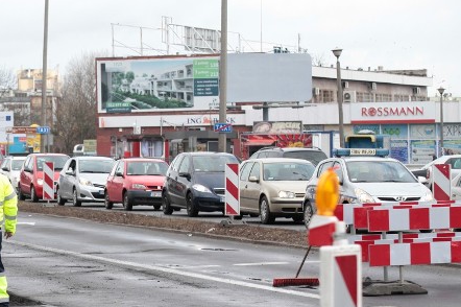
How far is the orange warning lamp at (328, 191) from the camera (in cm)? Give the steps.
Endpoints: (330, 166), (330, 216)
Physical span: about 19.8 cm
Span in the image = 216 - 166 = 50 px
Focal length: about 1420 px
Depth = focal length * physical span / span in the image = 1420 * 19.8 / 50 = 562.3 cm
